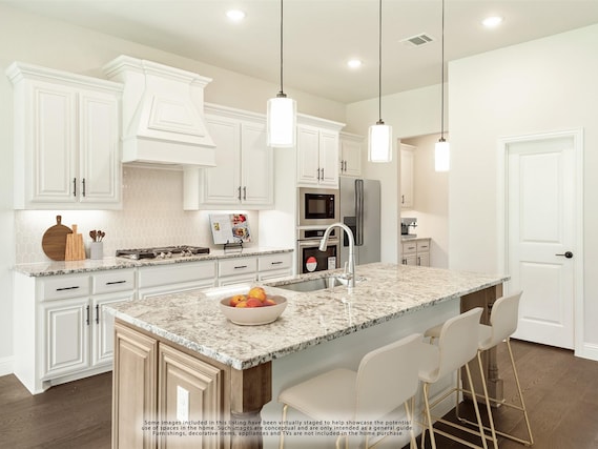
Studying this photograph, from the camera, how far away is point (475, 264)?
4.49m

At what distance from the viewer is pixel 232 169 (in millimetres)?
4483

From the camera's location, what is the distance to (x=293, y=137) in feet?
6.97

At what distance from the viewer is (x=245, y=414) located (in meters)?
1.35

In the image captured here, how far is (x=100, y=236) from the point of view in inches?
145

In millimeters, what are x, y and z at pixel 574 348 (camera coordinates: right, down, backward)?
(2595, 1168, -3875)

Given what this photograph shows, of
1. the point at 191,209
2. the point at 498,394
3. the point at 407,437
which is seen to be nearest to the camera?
the point at 407,437

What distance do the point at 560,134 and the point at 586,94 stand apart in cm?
39

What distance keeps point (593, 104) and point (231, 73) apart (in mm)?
3710

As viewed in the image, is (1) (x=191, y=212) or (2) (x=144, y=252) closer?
(2) (x=144, y=252)

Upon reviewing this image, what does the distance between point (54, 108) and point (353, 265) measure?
2622mm

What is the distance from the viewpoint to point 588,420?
2.63 metres

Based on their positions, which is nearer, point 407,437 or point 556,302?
point 407,437

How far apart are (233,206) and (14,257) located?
2.03 meters

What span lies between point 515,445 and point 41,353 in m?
3.17

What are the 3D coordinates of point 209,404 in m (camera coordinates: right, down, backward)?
(-0.31, 0.62, -1.42)

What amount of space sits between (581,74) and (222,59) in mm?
3516

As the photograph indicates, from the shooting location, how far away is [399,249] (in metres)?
5.94

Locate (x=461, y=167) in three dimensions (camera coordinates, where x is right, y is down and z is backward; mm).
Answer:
(1808, -630, -4567)

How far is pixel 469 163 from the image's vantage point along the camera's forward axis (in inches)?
177

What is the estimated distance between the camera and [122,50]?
3969 millimetres

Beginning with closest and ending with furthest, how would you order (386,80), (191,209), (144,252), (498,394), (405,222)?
(498,394) → (144,252) → (191,209) → (386,80) → (405,222)

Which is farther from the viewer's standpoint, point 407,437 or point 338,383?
point 407,437
